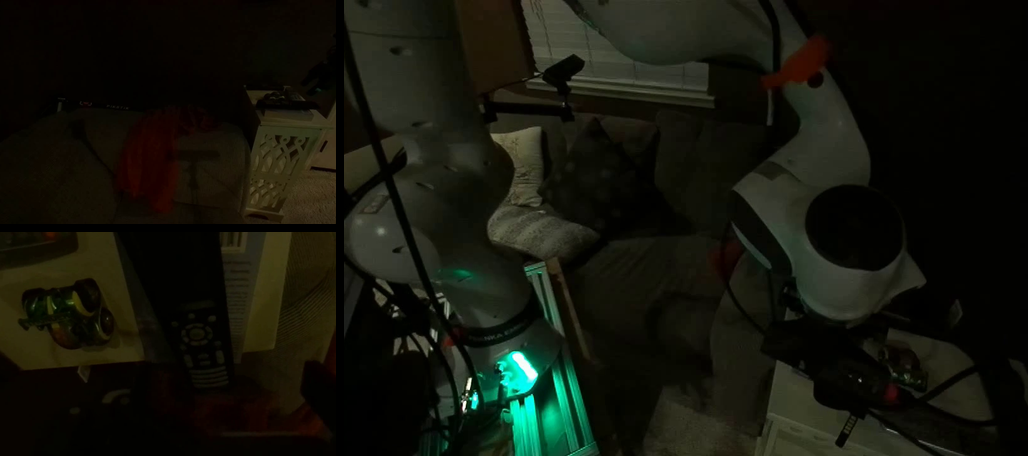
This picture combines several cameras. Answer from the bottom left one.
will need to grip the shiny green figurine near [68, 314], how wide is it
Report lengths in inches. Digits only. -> 3.1
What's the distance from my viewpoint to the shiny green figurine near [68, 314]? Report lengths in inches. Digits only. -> 9.3
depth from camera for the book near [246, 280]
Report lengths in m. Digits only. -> 0.220
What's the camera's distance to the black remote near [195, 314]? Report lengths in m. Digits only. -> 0.213
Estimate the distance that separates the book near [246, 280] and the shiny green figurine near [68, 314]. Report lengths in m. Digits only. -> 0.149
